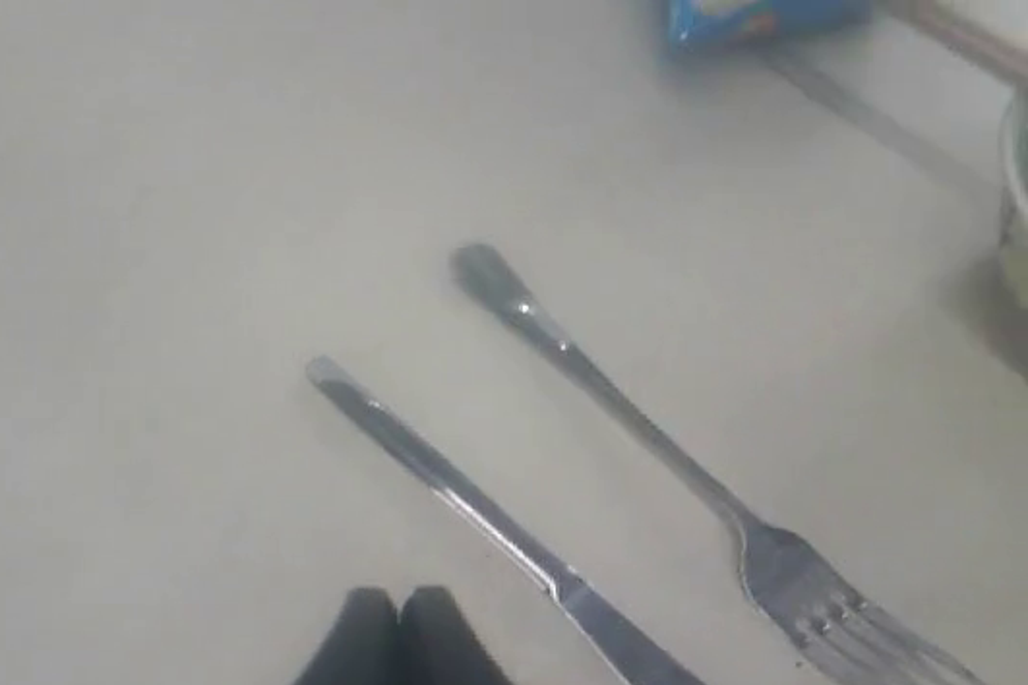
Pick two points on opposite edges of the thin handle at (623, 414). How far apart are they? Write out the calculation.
Physical span ≈ 13.2 cm
Endpoints: (458, 249), (727, 517)
Span in the image = √((727 - 458)² + (517 - 249)²) = 380 px
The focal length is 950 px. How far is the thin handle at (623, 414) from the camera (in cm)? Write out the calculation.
Distance = focal length × physical span / span in the image = 950 × 13.2 / 380 = 33.0 cm
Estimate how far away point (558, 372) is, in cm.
32.0
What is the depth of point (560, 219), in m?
0.351
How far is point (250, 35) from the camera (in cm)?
40.6
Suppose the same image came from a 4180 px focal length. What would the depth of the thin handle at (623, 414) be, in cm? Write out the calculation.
Distance = focal length × physical span / span in the image = 4180 × 13.2 / 380 = 145.2 cm
